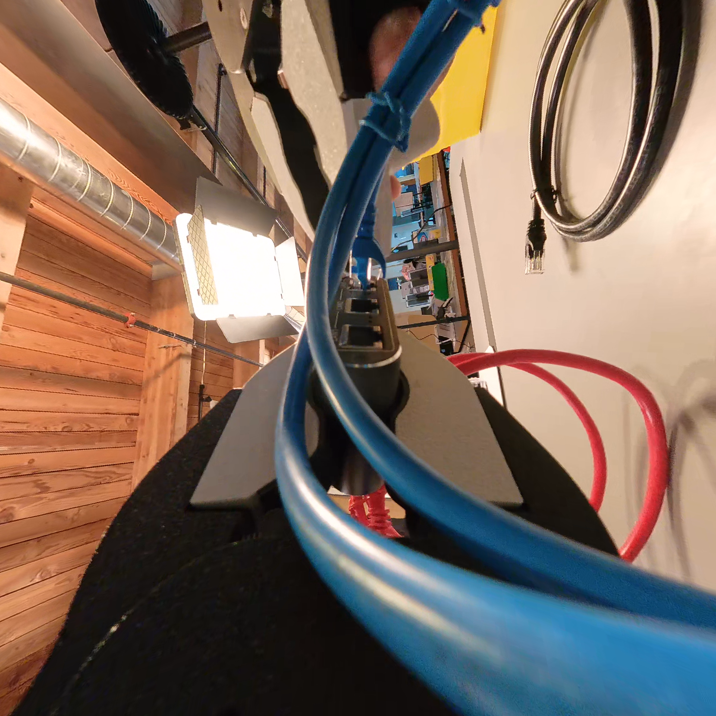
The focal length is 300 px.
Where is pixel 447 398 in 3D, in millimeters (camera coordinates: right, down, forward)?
(27, 12, 90)

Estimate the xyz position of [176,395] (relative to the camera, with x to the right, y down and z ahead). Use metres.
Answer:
(-1.554, 0.318, 2.573)

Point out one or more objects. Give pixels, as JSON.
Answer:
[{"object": "coiled black cord", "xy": [604, 116]}]

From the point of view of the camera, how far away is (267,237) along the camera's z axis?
0.795 metres

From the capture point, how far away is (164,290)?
9.364ft

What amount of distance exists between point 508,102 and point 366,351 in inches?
13.36

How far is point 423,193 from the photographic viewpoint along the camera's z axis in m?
4.865

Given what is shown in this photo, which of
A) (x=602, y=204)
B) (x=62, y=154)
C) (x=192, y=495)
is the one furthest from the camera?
(x=62, y=154)

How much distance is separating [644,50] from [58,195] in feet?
7.776

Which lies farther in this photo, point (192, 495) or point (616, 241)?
point (616, 241)

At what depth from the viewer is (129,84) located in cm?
164.9

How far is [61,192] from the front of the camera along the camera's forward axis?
5.200ft

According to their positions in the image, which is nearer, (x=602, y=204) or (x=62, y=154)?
(x=602, y=204)

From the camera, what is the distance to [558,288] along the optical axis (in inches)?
8.83

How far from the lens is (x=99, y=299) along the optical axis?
239.0 cm

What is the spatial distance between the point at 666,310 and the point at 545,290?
0.128 meters

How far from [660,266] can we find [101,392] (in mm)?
3079

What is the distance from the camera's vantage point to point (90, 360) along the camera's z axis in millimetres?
2294
